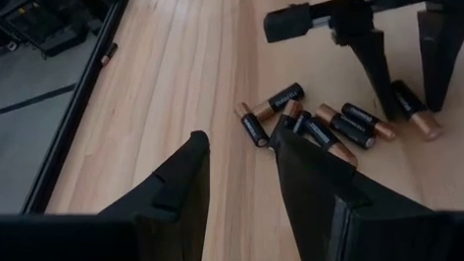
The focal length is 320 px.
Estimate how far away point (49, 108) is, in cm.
236.2
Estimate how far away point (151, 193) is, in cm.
6.5
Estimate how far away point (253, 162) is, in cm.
28.0
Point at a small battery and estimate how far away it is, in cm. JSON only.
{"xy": [249, 121], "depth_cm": 29.2}
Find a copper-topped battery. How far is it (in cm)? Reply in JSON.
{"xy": [292, 93], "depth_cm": 28.7}
